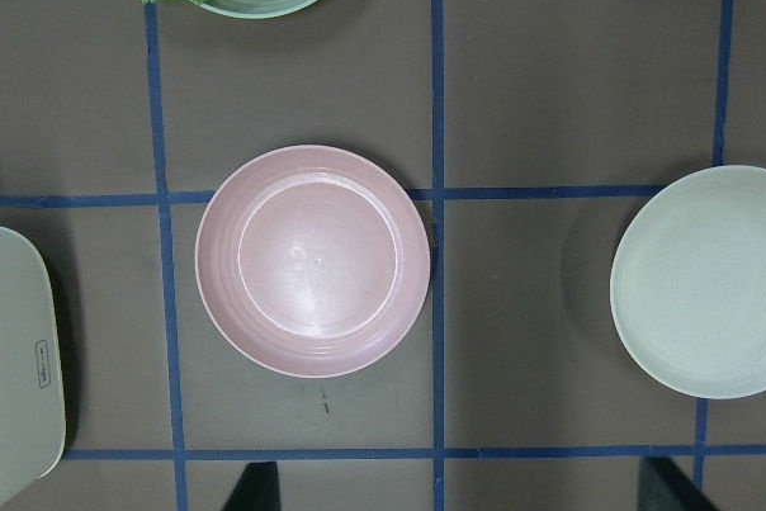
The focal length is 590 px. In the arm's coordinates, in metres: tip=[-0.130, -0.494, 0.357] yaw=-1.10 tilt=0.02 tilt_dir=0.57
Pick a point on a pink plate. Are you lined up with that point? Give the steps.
Pink plate: at (313, 261)
Going straight down, the gripper lands at: (427, 289)
Gap right in the image ≈ -0.101 m
Gap up in the image ≈ 0.026 m
Image right, in the arm's axes = (cos(yaw), sin(yaw)) = (cos(-1.10), sin(-1.10)) = (0.454, -0.891)
Image up, in the arm's axes = (-sin(yaw), cos(yaw)) = (0.891, 0.454)
Move = gap right × image right + gap up × image up = -0.101 × (0.454, -0.891) + 0.026 × (0.891, 0.454) = (-0.023, 0.102) m
Goal = tip + move = (-0.130, -0.494) + (-0.023, 0.102) = (-0.153, -0.392) m
Length of the move = √((-0.023)² + 0.102²) = 0.105 m
Lined up (within 0.02 m)? 0.105 ≥ 0.02, so no
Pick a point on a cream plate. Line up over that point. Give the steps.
Cream plate: at (717, 279)
Going straight down, the gripper lands at: (427, 289)
Gap right in the image ≈ 0.256 m
Gap up in the image ≈ 0.002 m
Image right, in the arm's axes = (cos(yaw), sin(yaw)) = (cos(-1.10), sin(-1.10)) = (0.454, -0.891)
Image up, in the arm's axes = (-sin(yaw), cos(yaw)) = (0.891, 0.454)
Move = gap right × image right + gap up × image up = 0.256 × (0.454, -0.891) + 0.002 × (0.891, 0.454) = (0.118, -0.227) m
Goal = tip + move = (-0.130, -0.494) + (0.118, -0.227) = (-0.012, -0.721) m
Length of the move = √(0.118² + (-0.227)²) = 0.256 m
Already lined up (within 0.02 m)? 0.256 ≥ 0.02, so no
